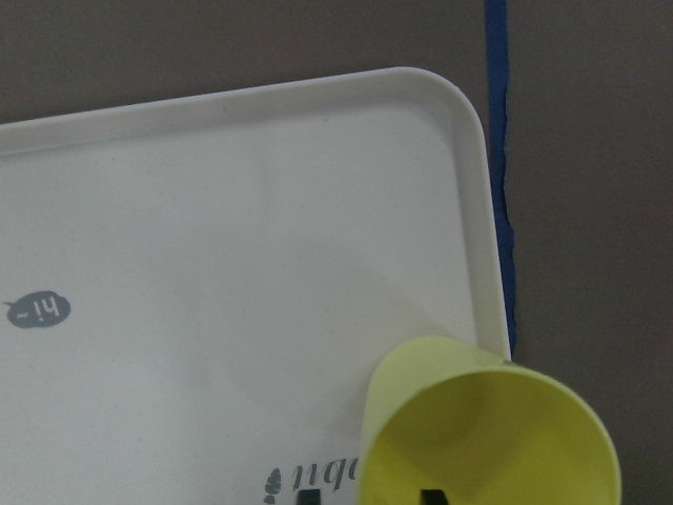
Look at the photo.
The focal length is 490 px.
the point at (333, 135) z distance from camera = 21.6 cm
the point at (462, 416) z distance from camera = 22.0 cm
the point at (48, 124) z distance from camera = 20.7 cm
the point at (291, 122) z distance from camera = 21.6 cm
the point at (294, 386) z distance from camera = 22.3 cm
